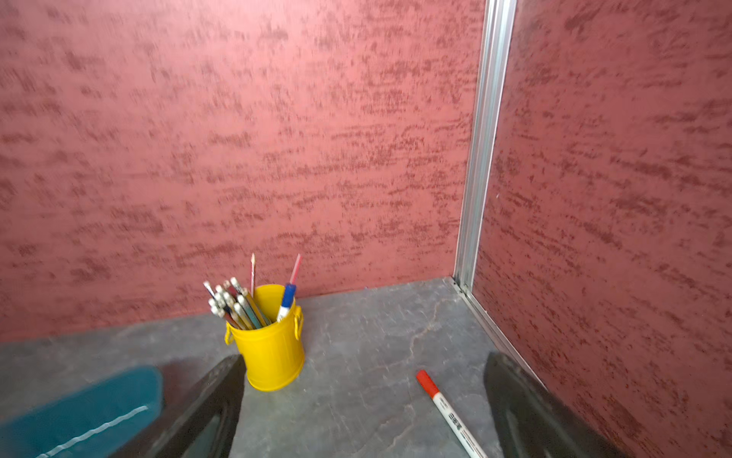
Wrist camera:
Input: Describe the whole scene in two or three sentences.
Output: A grey, stone-patterned surface is enclosed by reddish textured panels, with a silvery metal strip where they meet in the corner. A bucket-like cup full of pencils and pens stands near the back panel, and a marker lies on the surface to its right. Part of a teal object shows at the lower left, and dark gripper fingers reach in from the bottom edge.
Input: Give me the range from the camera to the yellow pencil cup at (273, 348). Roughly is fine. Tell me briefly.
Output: Around 363 millimetres.
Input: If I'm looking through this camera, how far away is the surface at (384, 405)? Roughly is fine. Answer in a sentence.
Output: The camera is 364 millimetres from the surface at (384, 405).
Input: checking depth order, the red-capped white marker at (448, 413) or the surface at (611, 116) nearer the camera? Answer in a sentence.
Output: The surface at (611, 116) is in front.
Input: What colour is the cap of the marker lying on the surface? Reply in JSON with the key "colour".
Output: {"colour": "red"}
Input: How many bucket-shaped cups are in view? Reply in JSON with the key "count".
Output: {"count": 1}
